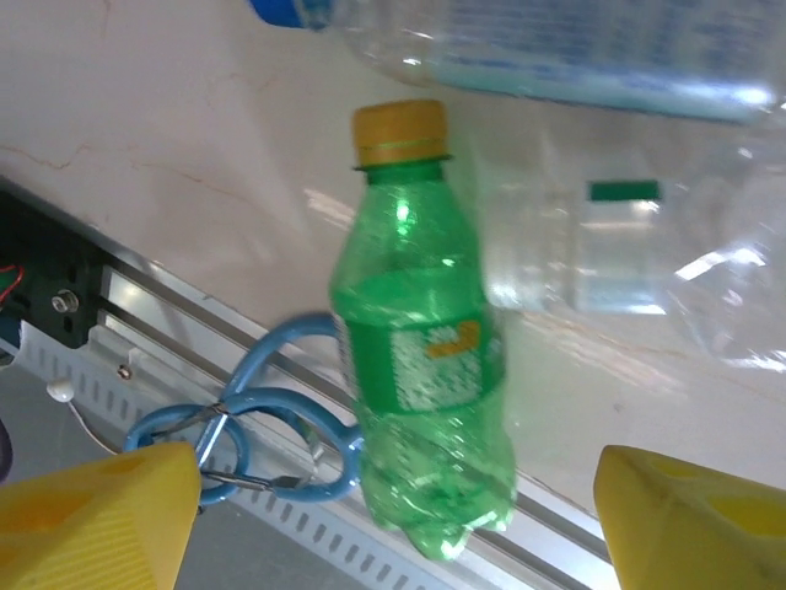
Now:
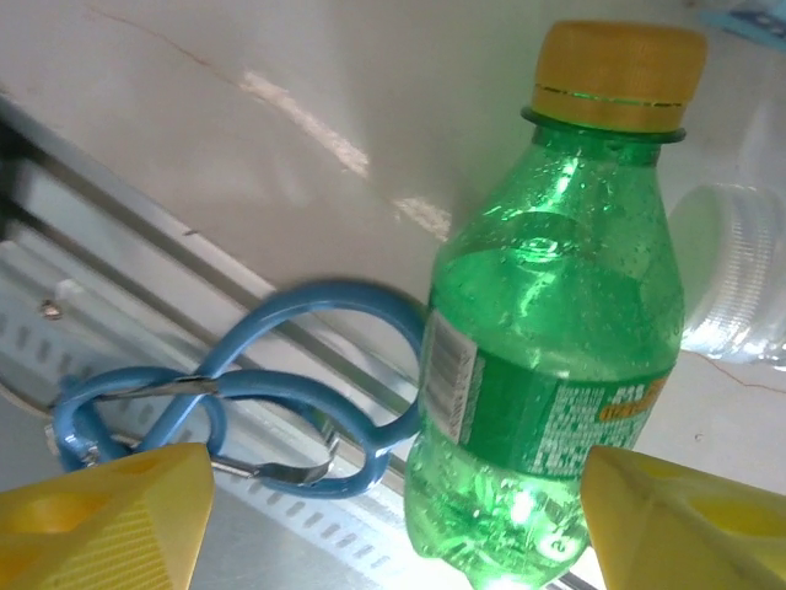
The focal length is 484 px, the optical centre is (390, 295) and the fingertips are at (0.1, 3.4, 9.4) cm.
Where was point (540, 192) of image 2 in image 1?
[378, 212]
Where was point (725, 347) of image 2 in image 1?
[516, 294]
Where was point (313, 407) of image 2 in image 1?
[295, 414]
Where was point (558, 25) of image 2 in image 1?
[355, 112]
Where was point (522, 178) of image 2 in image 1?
[369, 207]
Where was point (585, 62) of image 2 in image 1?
[371, 128]
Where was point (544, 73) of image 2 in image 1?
[357, 140]
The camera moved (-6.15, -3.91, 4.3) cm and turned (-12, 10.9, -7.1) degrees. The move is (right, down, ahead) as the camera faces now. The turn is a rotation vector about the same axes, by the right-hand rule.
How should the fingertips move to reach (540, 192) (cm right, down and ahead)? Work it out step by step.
Same point in image 1: (378, 212)
Lens distortion: small
Without the rotation = (378, 212) rotated by (12, -10.9, 7.1) degrees = (299, 92)
Parallax in x = 299 − 540 = -241 px
Pixels from centre = 299 − 390 = -91 px
Depth = (focal length × move right − pixels from centre × move ahead) ÷ parallax = (484 × (-6.15) − (-91) × 4.3) ÷ (-241) = (-2976.6 − (-391.3)) ÷ (-241) = -2585.3 ÷ (-241) = 10.7 cm
Right of the camera = (x − centre x) × depth ÷ focal length = (540 − 390) × 10.7 ÷ 484 = 3.3 cm
Down from the camera = (y − centre y) × depth ÷ focal length = (192 − 295) × 10.7 ÷ 484 = -2.3 cm
Offset = (right, down, depth) − fingertips = (3.3, -2.3, 10.7) − (0.1, 3.4, 9.4) = (3.2, -5.7, 1.3) cm
Would closing now pinch that exact spot? no
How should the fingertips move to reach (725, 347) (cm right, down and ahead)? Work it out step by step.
Same point in image 1: (516, 294)
Lens distortion: small
Without the rotation = (516, 294) rotated by (12, -10.9, 7.1) degrees = (428, 203)
Parallax in x = 428 − 725 = -297 px
Pixels from centre = 428 − 390 = 38 px
Depth = (focal length × move right − pixels from centre × move ahead) ÷ parallax = (484 × (-6.15) − 38 × 4.3) ÷ (-297) = (-2976.6 − 163.4) ÷ (-297) = -3140 ÷ (-297) = 10.6 cm
Right of the camera = (x − centre x) × depth ÷ focal length = (725 − 390) × 10.6 ÷ 484 = 7.3 cm
Down from the camera = (y − centre y) × depth ÷ focal length = (347 − 295) × 10.6 ÷ 484 = 1.1 cm
Offset = (right, down, depth) − fingertips = (7.3, 1.1, 10.6) − (0.1, 3.4, 9.4) = (7.2, -2.3, 1.2) cm
Would closing now pinch that exact spot? no
